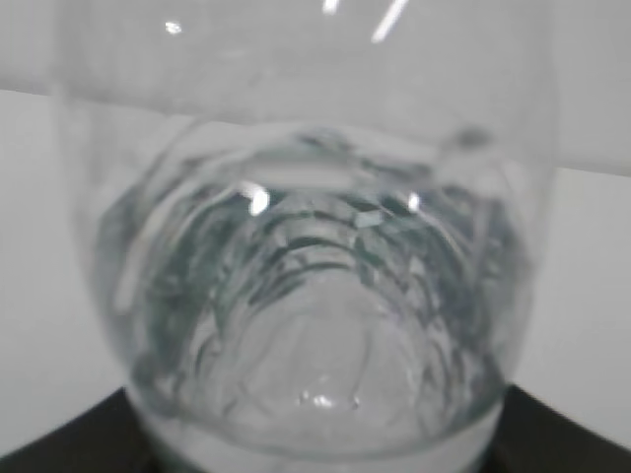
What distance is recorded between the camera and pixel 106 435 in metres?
0.07

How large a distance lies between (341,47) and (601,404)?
0.27 m

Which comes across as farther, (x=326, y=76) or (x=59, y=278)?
(x=326, y=76)

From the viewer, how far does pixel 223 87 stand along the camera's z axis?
0.38 m

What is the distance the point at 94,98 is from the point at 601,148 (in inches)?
16.83

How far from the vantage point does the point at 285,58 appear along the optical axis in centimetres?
36.3

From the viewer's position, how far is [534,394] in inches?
9.32

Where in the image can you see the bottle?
(306, 296)

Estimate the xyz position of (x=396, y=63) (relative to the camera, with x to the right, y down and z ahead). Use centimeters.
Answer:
(5.9, -11.5, 36.0)

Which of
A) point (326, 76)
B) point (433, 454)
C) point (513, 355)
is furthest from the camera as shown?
point (326, 76)

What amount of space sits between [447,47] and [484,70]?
0.03 m

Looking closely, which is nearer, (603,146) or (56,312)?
(56,312)

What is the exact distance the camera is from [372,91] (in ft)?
1.22

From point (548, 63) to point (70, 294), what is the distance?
14.62 inches

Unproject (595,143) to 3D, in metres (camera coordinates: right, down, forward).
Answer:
(0.240, -0.065, 0.422)

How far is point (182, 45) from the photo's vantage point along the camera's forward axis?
364 millimetres

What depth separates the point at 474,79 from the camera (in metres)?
0.36

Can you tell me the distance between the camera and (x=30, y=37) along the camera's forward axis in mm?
492
